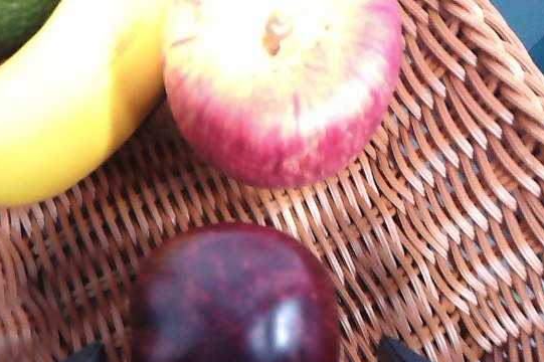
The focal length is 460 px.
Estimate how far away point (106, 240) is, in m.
0.170
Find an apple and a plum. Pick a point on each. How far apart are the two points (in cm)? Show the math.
Apple: pixel (281, 86), depth: about 11.5 cm
Plum: pixel (233, 332), depth: about 9.9 cm
Offset in the image plane: about 6.0 cm
Depth offset = 11.5 - 9.9 = 1.6 cm
Distance = sqrt(offset in the image plane^2 + depth offset^2) = sqrt(6.0^2 + 1.6^2) = 6.2 cm
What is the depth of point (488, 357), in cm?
15.9
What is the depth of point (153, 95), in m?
0.153
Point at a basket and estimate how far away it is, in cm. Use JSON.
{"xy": [436, 242], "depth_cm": 16.1}
